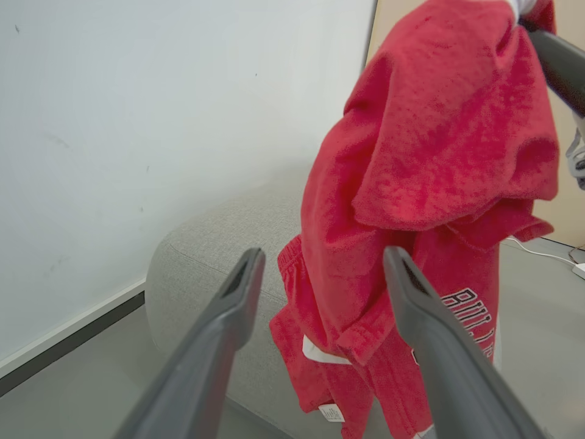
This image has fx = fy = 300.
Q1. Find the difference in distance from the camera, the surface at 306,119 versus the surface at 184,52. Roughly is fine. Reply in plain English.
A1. Roughly 55 cm.

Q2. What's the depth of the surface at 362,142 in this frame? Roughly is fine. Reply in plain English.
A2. The depth is 15 cm.

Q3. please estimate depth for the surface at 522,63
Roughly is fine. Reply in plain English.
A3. The camera is 13 cm from the surface at 522,63.

